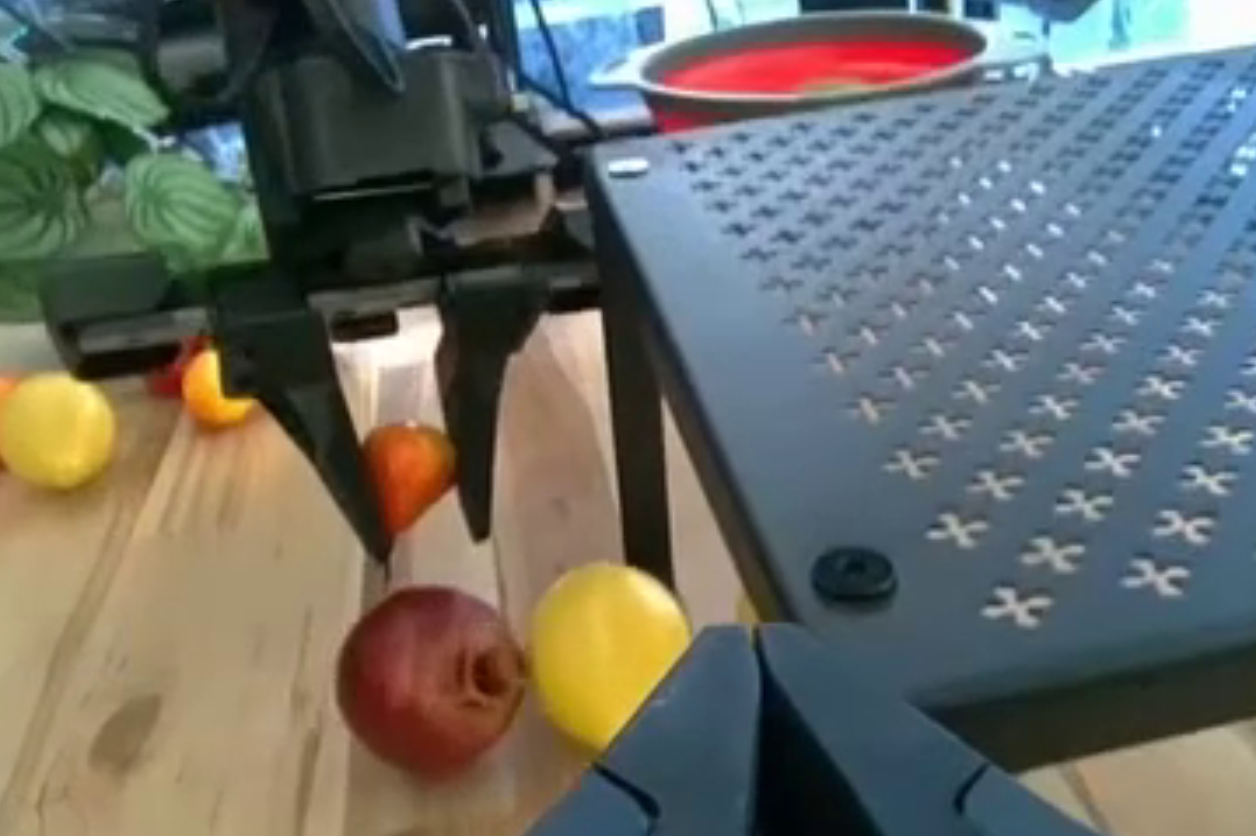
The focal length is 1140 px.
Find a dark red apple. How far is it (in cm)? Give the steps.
Pixel: (432, 690)
Opposite edges: (366, 742), (494, 613)
Size in pixels = sqrt((494 - 366)^2 + (742 - 613)^2) = 182 px
Actual size: about 4.5 cm
Distance = focal length * actual size / size in pixels = 1140 * 4.5 / 182 = 28.2 cm
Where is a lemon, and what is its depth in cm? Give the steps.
Pixel: (610, 631)
Opposite edges: (546, 708), (651, 577)
Size in pixels = sqrt((651 - 546)^2 + (708 - 577)^2) = 168 px
Actual size: about 4.3 cm
Distance = focal length * actual size / size in pixels = 1140 * 4.3 / 168 = 29.2 cm
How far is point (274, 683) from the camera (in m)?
0.346
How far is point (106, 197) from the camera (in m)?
0.556
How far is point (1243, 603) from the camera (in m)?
0.121
